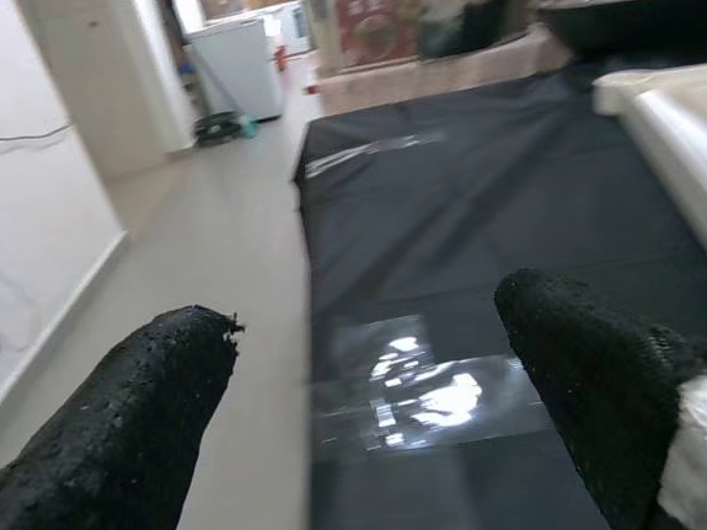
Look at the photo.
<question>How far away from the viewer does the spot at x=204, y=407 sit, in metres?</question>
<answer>around 0.089 metres</answer>
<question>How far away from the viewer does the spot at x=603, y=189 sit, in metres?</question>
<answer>around 0.423 metres</answer>
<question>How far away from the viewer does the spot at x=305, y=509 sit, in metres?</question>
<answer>around 0.223 metres</answer>
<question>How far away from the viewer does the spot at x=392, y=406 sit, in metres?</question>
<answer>around 0.265 metres</answer>
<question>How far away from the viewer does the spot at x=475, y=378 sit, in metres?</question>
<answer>around 0.273 metres</answer>
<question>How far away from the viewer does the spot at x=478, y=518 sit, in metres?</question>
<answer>around 0.205 metres</answer>
